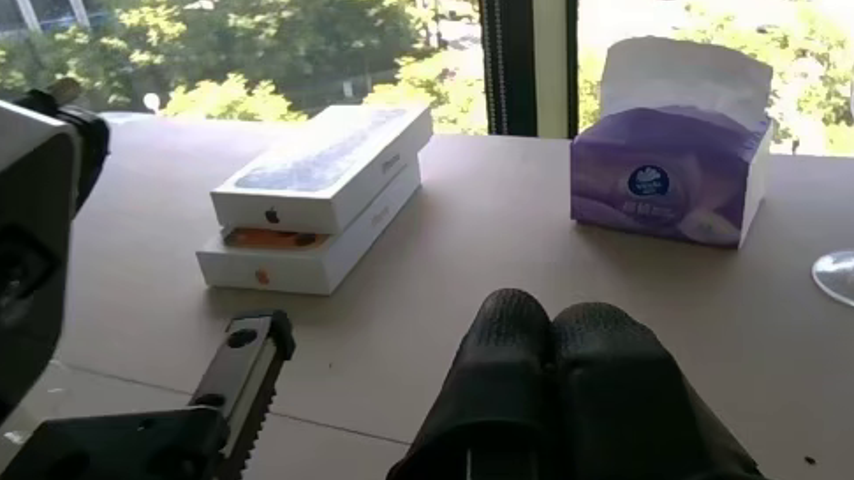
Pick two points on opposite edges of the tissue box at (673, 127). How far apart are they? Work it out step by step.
Actual size ≈ 12.2 cm
Opposite edges: (656, 237), (688, 41)
Size in pixels = √((688 − 656)² + (237 − 41)²) = 199 px
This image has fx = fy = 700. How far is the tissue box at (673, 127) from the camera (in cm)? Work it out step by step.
Distance = focal length × actual size / size in pixels = 700 × 12.2 / 199 = 42.9 cm
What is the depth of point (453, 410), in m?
0.066
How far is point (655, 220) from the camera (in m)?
0.441
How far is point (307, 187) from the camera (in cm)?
42.7
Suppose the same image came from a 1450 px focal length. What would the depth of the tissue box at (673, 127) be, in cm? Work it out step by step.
Distance = focal length × actual size / size in pixels = 1450 × 12.2 / 199 = 88.9 cm
